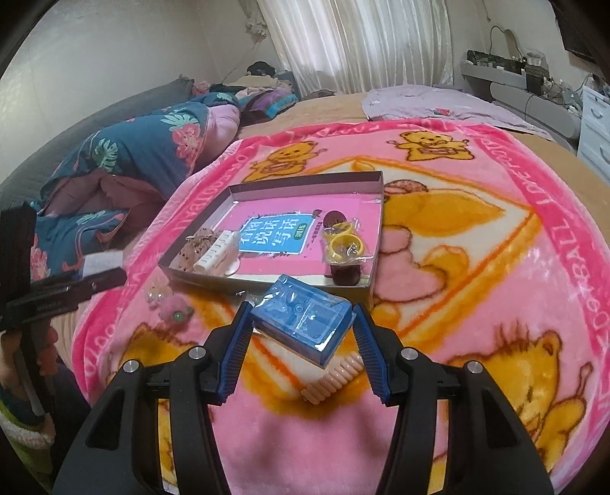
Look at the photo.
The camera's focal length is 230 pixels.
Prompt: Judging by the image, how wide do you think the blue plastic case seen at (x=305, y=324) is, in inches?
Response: 1.7 in

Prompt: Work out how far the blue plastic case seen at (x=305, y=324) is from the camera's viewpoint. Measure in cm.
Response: 9.7 cm

